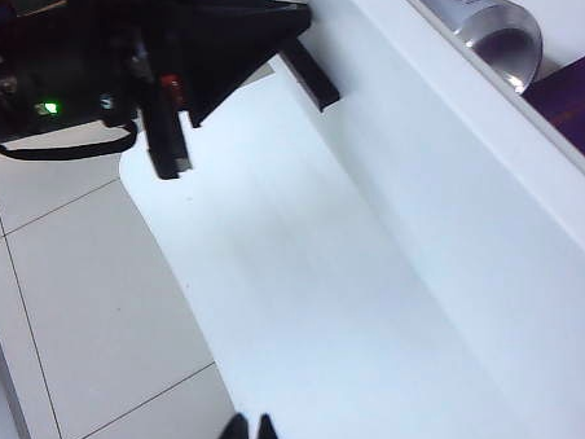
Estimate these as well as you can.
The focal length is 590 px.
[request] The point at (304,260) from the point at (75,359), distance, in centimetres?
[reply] 101.5 cm
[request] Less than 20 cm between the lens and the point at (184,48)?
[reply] no
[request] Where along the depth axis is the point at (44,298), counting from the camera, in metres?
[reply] 1.455 m
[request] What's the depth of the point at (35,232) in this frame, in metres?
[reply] 1.561 m
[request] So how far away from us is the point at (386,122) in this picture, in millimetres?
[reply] 290 mm
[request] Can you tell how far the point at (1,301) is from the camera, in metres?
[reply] 1.472 m
